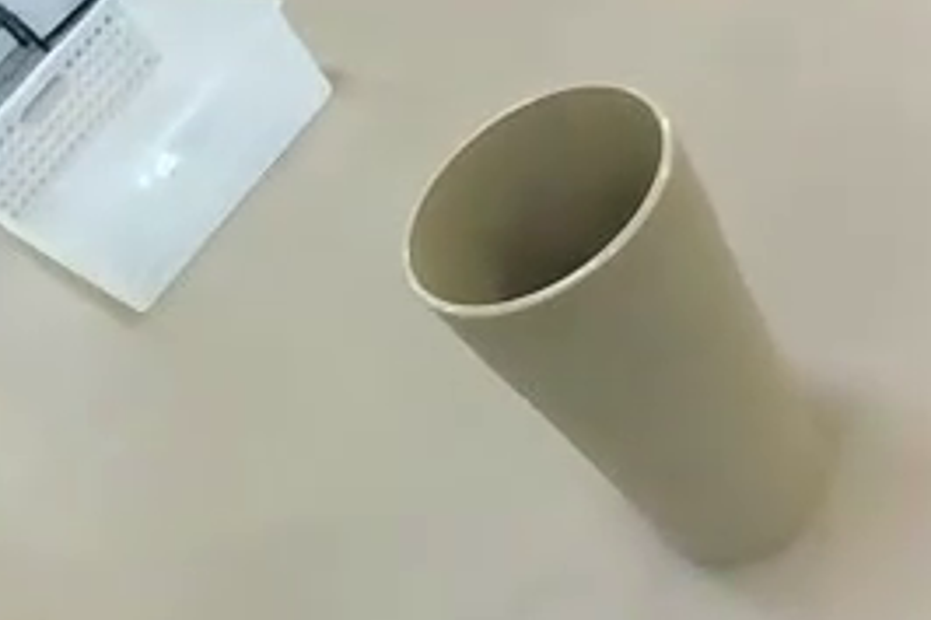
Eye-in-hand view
* **the cup at (x=621, y=324) width (real):** 2.8 inches
* **the cup at (x=621, y=324) camera depth:** 12.9 inches
